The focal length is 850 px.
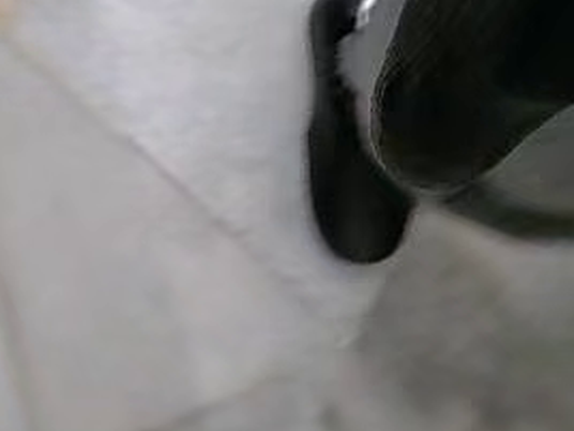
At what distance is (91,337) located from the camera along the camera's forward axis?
0.59m

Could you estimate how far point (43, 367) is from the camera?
58.7 cm

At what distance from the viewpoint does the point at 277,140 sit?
60.8 centimetres

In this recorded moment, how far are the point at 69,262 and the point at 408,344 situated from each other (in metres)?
0.24

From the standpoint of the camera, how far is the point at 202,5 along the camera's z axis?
603 millimetres

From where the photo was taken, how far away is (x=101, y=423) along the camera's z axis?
23.21 inches

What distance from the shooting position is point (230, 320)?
0.60 metres

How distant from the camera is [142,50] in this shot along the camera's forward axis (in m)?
0.60

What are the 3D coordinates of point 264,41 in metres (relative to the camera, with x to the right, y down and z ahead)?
(-0.017, -0.121, 0.607)

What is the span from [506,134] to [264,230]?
51.9cm

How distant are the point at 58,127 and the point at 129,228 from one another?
88 millimetres

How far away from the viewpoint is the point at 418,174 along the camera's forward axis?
105 mm

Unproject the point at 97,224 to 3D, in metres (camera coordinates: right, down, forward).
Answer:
(-0.134, 0.006, 0.594)

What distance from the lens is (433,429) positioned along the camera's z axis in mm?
616

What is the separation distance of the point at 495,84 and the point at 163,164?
530mm

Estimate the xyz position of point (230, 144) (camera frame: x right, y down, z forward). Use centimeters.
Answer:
(-4.1, -4.9, 60.4)

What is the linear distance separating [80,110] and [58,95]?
1.9cm

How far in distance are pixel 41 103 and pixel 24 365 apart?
0.612 ft
